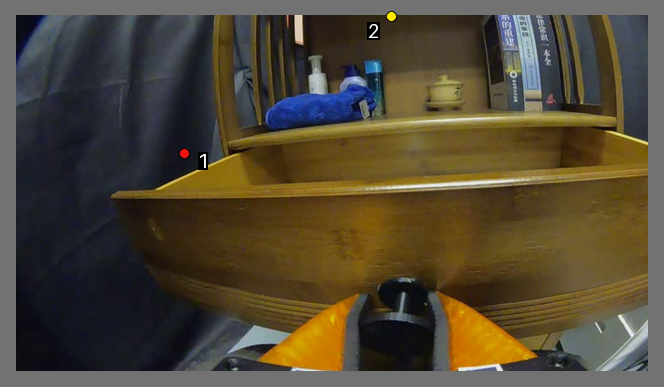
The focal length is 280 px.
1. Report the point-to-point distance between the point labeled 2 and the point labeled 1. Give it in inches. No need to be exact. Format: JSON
{"answer_in": 35}
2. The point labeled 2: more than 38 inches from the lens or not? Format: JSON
{"answer": false}
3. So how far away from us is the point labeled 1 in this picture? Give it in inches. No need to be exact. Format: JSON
{"answer_in": 39}
